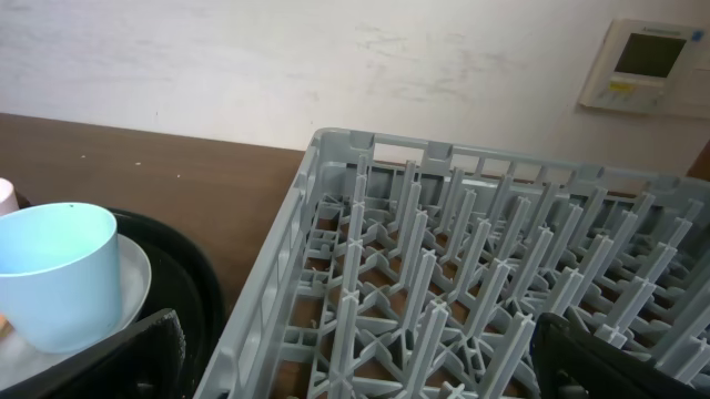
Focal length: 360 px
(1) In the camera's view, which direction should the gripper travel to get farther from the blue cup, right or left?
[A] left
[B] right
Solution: B
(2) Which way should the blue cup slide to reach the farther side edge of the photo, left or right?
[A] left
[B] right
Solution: B
